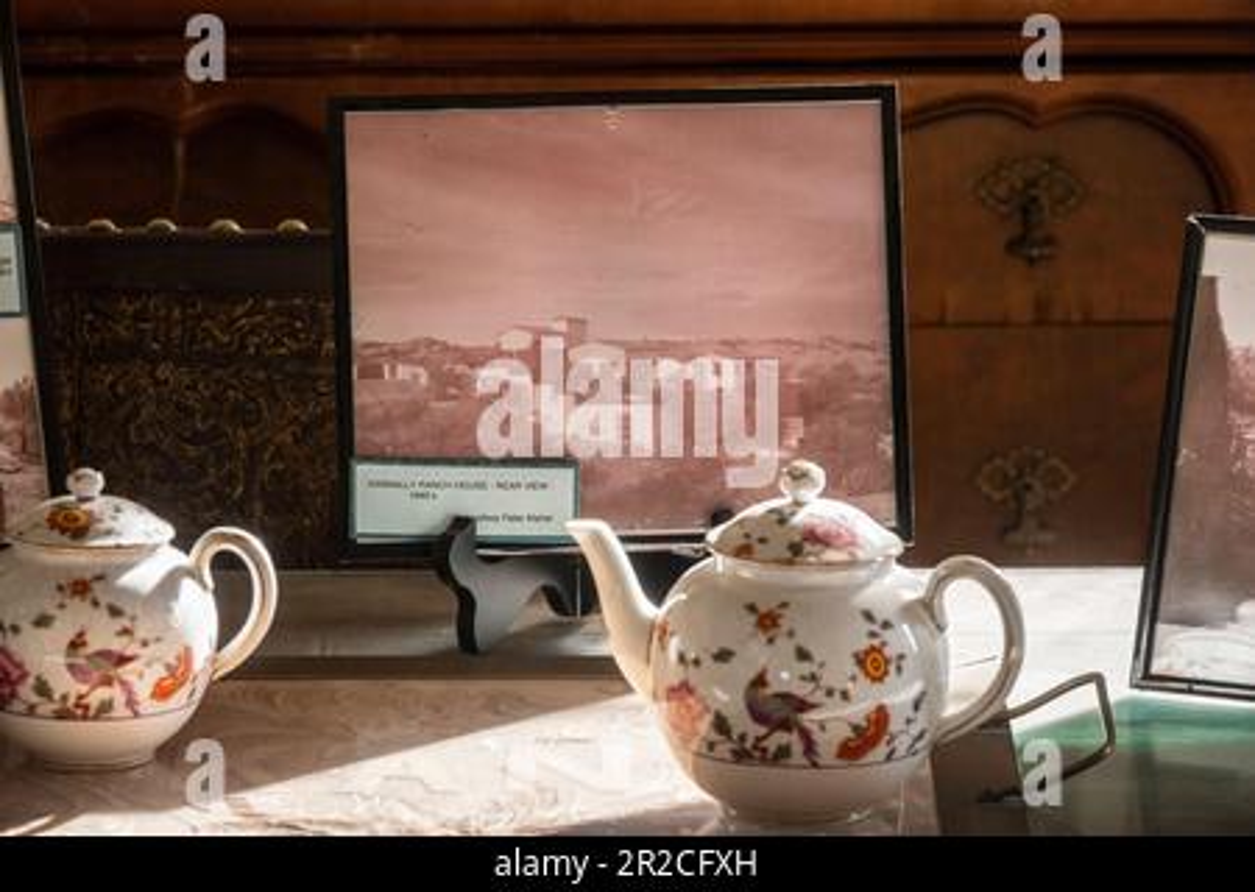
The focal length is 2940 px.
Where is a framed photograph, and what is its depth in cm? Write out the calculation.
Location: (614, 305)
Endpoints: (341, 333), (899, 282)
Size in the image = sqrt((899 - 341)^2 + (333 - 282)^2) = 560 px
True size: about 29.3 cm
Depth = focal length * true size / size in the image = 2940 * 29.3 / 560 = 153.8 cm
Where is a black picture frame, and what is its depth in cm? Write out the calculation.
Location: (617, 96)
Endpoints: (338, 319), (896, 229)
Size in the image = sqrt((896 - 338)^2 + (319 - 229)^2) = 565 px
True size: about 29.3 cm
Depth = focal length * true size / size in the image = 2940 * 29.3 / 565 = 152.5 cm
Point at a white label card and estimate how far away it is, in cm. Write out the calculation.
Location: (464, 494)
Endpoints: (352, 500), (575, 500)
Size in the image = 575 - 352 = 223 px
True size: about 11.6 cm
Depth = focal length * true size / size in the image = 2940 * 11.6 / 223 = 152.9 cm
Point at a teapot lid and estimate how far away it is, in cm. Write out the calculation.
Location: (804, 528)
Endpoints: (715, 528), (899, 539)
Size in the image = sqrt((899 - 715)^2 + (539 - 528)^2) = 184 px
True size: about 7.9 cm
Depth = focal length * true size / size in the image = 2940 * 7.9 / 184 = 126.2 cm
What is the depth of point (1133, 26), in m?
2.030
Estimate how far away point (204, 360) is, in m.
1.664
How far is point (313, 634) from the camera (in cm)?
155.5
